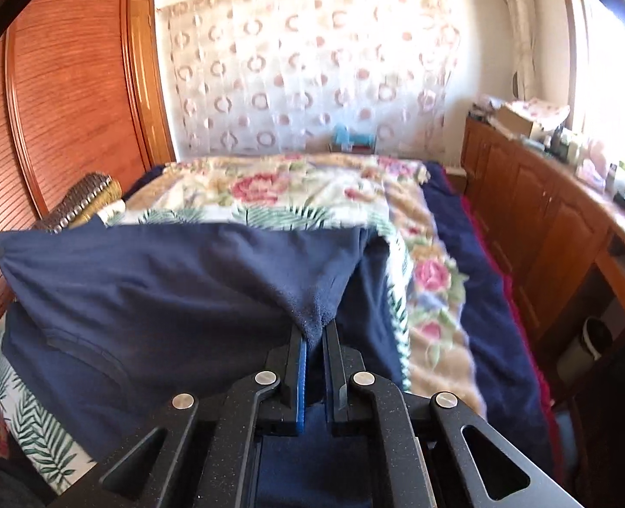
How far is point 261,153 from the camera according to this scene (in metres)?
1.993

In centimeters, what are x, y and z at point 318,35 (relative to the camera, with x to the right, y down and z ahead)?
(4.1, -148.0, 137.5)

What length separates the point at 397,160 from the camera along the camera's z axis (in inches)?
49.67

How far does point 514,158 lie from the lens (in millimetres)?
1060

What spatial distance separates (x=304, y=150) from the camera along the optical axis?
1933 millimetres

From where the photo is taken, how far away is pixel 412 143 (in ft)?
5.722

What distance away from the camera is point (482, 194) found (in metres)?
1.456

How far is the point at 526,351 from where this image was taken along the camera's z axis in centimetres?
43.1

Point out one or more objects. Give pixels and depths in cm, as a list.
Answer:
- floral bedspread (316,192): 104.2 cm

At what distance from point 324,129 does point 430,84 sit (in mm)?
850

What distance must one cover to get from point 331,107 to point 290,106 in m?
0.300

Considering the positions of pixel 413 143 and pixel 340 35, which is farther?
pixel 413 143

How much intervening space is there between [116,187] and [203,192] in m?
0.649

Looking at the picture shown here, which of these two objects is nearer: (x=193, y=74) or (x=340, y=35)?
(x=340, y=35)

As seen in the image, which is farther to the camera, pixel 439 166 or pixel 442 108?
pixel 442 108

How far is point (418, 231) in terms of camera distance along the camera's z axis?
816mm

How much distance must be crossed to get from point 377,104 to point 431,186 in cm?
93.1

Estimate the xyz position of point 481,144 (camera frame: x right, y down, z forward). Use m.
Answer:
(1.104, -0.725, 1.408)
